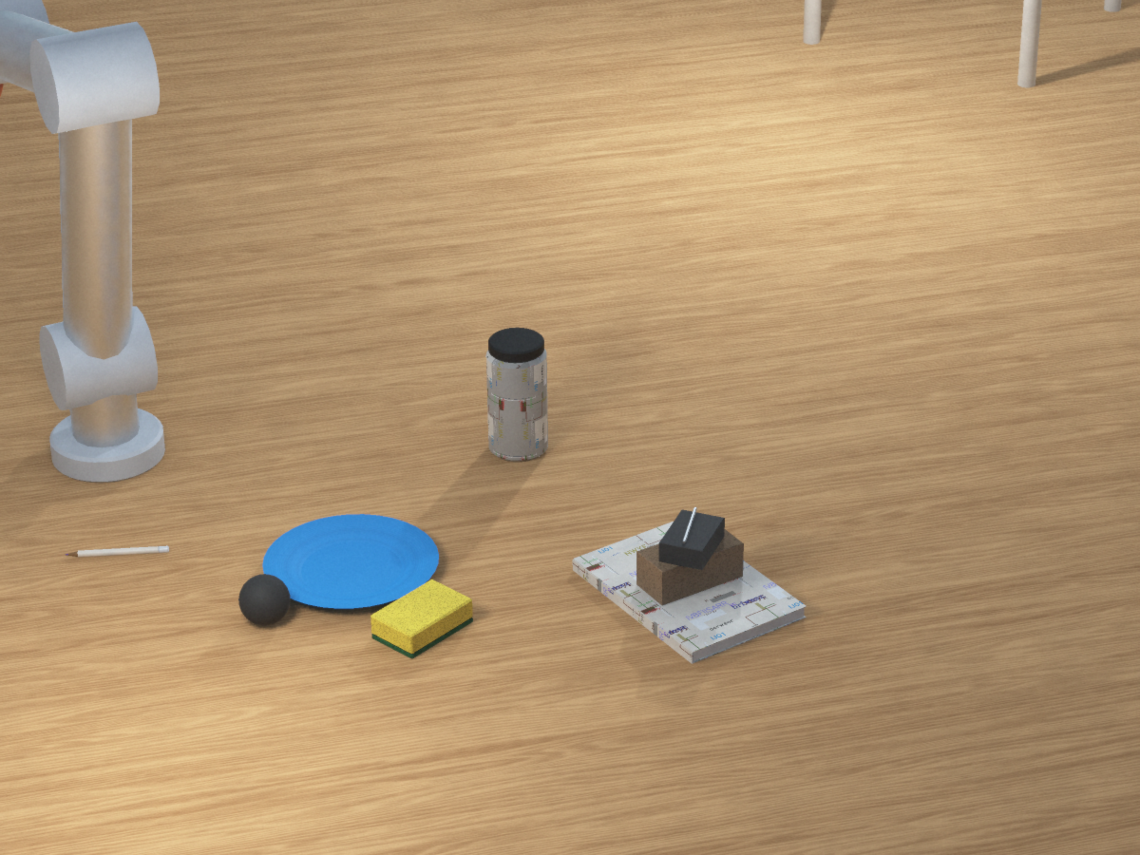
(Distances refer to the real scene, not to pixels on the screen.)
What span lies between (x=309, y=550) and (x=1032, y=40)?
1716 mm

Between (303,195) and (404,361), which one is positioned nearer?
(404,361)

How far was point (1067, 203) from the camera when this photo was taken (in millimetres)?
3947

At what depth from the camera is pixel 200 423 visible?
341.1 centimetres

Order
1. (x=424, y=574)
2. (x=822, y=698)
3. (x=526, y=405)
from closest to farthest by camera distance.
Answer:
1. (x=822, y=698)
2. (x=424, y=574)
3. (x=526, y=405)

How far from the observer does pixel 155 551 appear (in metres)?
3.142

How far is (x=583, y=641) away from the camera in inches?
117.30

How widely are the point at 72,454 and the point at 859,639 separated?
98.2 centimetres

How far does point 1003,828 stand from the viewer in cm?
268.7

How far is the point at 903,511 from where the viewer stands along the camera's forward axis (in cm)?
321.0

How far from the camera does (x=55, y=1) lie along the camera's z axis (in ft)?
15.433

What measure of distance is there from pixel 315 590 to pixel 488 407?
367mm

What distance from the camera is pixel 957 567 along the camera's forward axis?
3.102 metres

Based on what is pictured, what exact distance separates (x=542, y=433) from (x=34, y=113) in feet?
4.442

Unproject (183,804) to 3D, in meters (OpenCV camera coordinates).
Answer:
(-0.388, 0.378, 2.735)

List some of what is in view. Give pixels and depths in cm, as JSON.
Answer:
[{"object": "jar", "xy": [517, 394], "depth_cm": 326.5}, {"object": "ball", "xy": [264, 599], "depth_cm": 297.8}]

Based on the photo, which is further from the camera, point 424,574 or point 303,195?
point 303,195

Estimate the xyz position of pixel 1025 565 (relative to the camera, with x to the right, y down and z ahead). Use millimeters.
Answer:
(519, 158, 3104)
